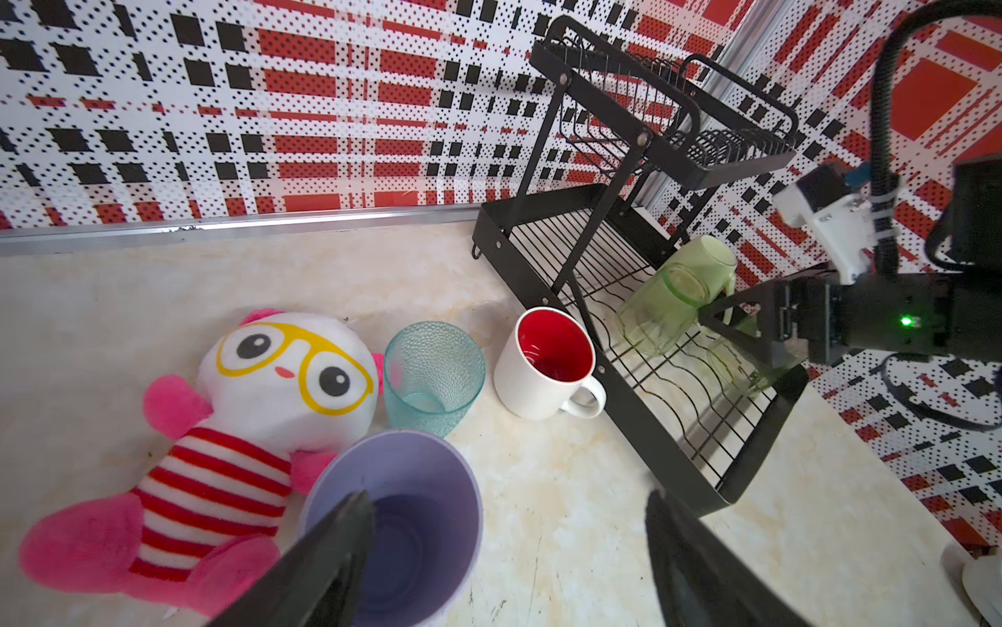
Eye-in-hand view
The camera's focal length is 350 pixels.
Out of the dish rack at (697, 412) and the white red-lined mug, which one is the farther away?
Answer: dish rack
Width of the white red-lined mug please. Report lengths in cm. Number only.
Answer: 9.8
